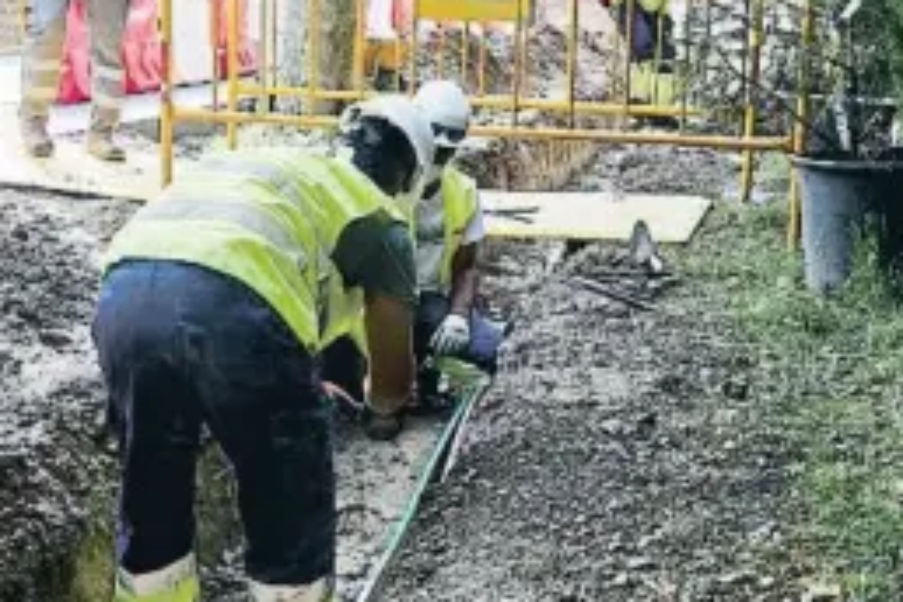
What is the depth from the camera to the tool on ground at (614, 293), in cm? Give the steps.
Edge pixels: (570, 276), (652, 311)
Real span parallel to the image plane ≈ 36.1 cm
Span in the image = √((652 − 570)² + (311 − 276)²) = 89 px
Focal length ≈ 1490 px
Distance from the camera = focal length × real span ÷ span in the image = 1490 × 36.1 ÷ 89 = 604.4 cm
